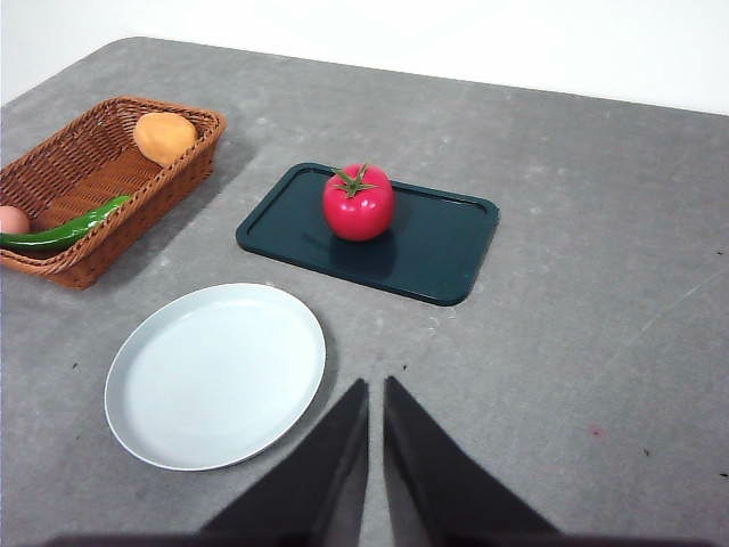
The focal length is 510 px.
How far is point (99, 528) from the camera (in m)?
0.371
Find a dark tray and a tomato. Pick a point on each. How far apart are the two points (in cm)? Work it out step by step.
Dark tray: pixel (450, 258), depth ≈ 53.3 cm
Tomato: pixel (358, 203), depth ≈ 51.3 cm
Offset across the image ≈ 11.0 cm
Depth offset = 53.3 − 51.3 = 2.0 cm
Straight-line distance = √(offset across the image² + depth offset²) = √(11.0² + 2.0²) = 11.2 cm
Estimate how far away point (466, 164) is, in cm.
64.9
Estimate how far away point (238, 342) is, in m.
0.471
